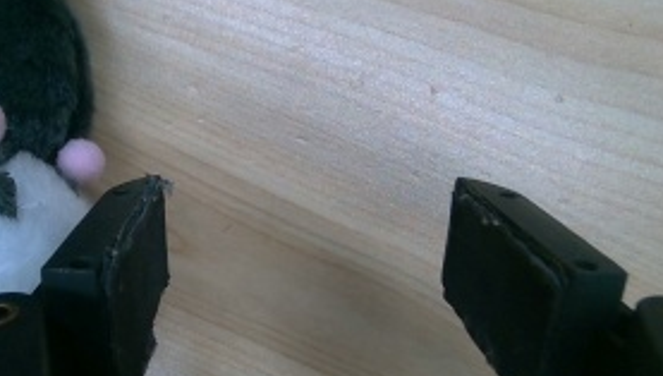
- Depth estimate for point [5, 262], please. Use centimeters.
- 7.7 centimeters.
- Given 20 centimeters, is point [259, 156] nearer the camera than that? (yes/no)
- Yes.
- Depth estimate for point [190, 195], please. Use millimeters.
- 129 millimeters.
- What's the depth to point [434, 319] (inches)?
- 5.2 inches.
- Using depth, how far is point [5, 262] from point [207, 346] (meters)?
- 0.059 meters.
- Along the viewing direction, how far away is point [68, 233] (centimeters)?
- 7.6 centimeters.
